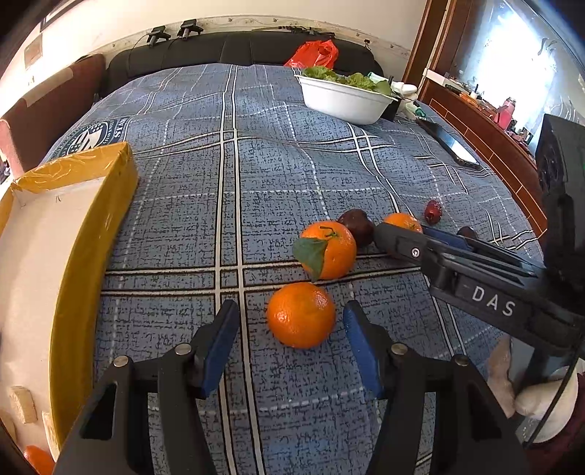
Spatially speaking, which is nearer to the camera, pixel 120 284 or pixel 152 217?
pixel 120 284

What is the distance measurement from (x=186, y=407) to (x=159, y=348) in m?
0.070

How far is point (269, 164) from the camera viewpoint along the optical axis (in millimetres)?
196

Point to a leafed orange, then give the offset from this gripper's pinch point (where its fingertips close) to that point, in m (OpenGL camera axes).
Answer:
[329,248], offset (0.021, 0.033, 0.008)

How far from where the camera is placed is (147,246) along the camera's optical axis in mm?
136

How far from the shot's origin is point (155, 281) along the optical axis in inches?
4.88

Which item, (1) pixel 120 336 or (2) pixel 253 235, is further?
(2) pixel 253 235

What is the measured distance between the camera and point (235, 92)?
12.65 inches

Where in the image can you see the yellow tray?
(91, 219)

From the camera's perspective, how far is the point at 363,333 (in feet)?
0.277

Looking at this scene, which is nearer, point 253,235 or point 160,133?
point 253,235

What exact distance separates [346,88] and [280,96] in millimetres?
156

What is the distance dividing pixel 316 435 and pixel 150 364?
0.089 metres

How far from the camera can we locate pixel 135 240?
5.39 inches

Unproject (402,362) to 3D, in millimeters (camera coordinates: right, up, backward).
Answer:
(39, -41, -65)

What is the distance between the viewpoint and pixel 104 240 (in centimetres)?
11.3

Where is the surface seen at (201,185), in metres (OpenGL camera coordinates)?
(-0.077, 0.052, -0.176)

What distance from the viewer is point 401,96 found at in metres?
0.312

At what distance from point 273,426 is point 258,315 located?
65 mm
